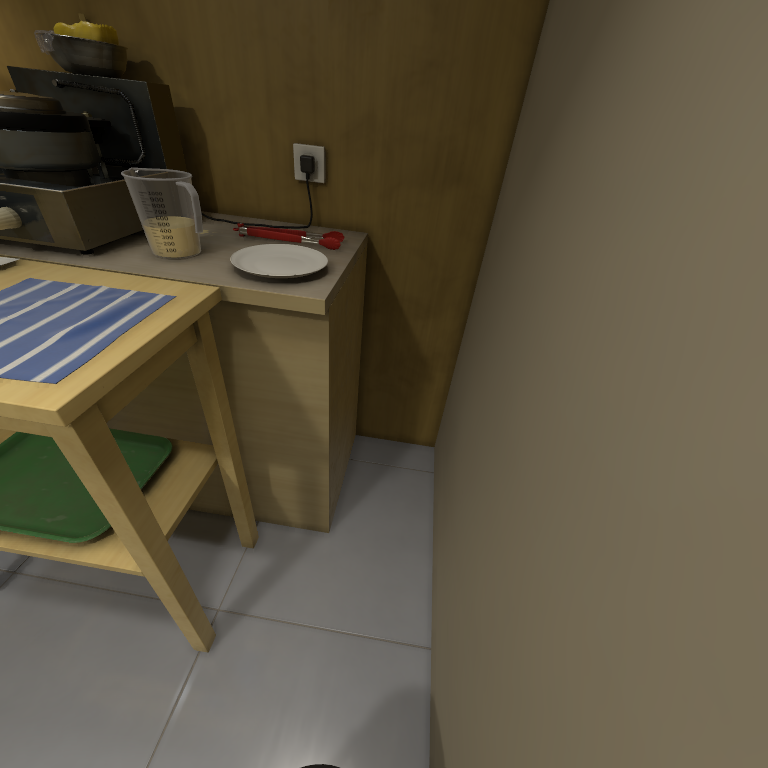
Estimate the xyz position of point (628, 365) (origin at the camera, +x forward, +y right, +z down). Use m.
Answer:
(0.301, 0.208, -0.016)

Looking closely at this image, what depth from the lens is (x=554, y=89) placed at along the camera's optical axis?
617mm

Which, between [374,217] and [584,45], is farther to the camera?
[374,217]

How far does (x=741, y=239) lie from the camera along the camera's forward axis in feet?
0.697

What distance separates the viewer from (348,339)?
0.991 m

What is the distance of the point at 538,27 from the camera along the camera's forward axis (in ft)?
2.505

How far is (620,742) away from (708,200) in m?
0.380

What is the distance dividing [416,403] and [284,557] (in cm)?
71.2

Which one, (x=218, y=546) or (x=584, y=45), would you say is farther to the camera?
(x=218, y=546)

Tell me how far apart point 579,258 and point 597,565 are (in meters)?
0.331

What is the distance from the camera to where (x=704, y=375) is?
0.735 feet

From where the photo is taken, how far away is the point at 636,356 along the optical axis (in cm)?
29.2

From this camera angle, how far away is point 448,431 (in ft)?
4.013

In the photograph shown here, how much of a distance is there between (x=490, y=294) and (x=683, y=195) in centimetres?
62.3

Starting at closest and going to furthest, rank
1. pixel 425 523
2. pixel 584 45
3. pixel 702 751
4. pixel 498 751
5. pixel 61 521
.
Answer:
pixel 702 751 → pixel 498 751 → pixel 584 45 → pixel 61 521 → pixel 425 523

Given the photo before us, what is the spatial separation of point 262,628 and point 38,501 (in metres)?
0.613

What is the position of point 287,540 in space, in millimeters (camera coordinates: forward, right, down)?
(1160, -315, 512)

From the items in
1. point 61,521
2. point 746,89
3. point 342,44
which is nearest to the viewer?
point 746,89

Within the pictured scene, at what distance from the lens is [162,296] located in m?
0.610

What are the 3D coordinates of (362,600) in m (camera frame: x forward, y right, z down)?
(1.038, -0.063, 0.633)

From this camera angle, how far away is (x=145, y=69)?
892mm

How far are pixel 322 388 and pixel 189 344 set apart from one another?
287mm

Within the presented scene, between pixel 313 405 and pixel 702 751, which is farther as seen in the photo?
pixel 313 405
